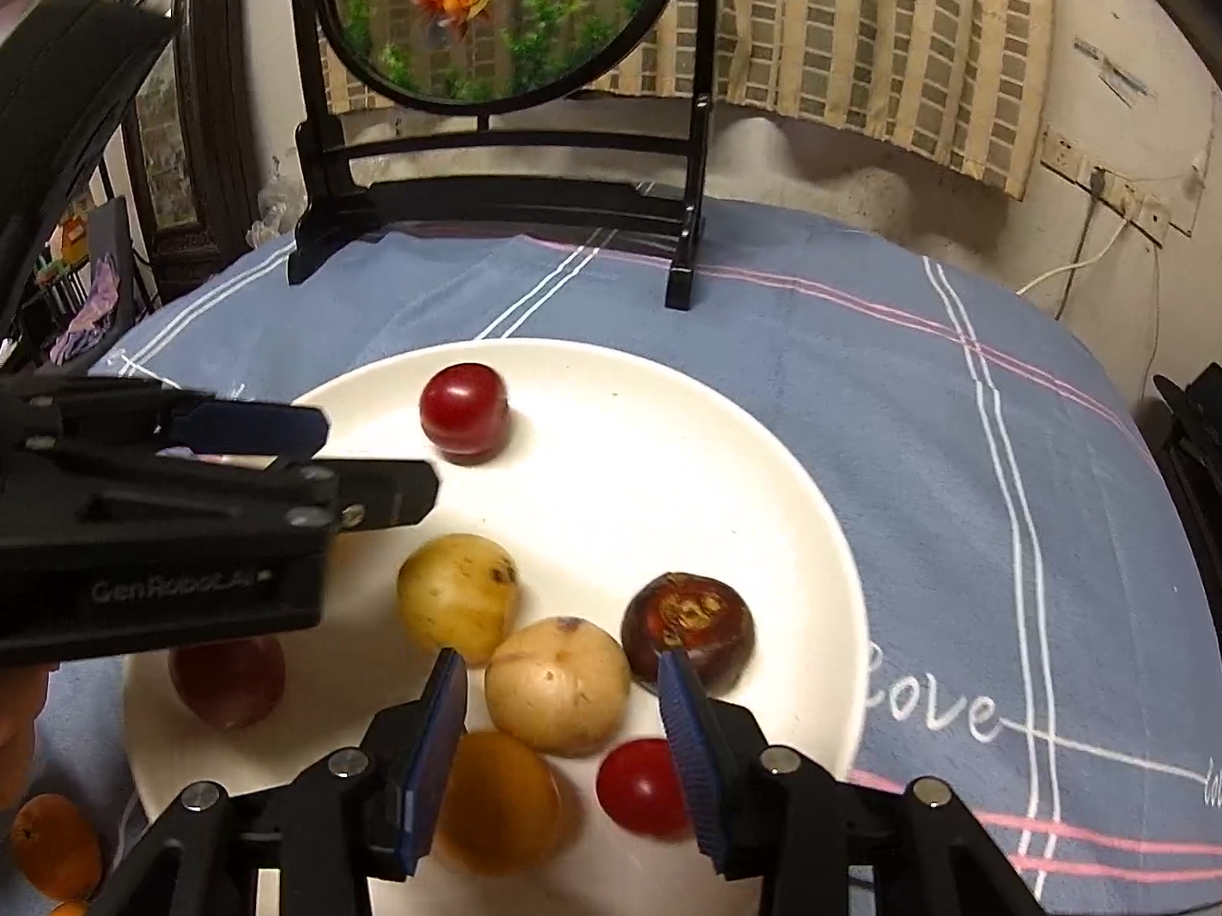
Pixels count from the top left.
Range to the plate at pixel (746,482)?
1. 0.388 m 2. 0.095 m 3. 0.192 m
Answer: 3.
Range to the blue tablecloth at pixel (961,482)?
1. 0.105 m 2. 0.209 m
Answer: 2.
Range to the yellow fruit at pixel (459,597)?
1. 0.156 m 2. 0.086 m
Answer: 1.
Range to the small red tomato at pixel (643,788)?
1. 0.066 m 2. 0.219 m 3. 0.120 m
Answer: 3.
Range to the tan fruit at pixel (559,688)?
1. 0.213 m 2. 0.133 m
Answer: 2.
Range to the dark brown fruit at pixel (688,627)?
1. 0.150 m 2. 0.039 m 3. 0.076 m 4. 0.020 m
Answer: 1.
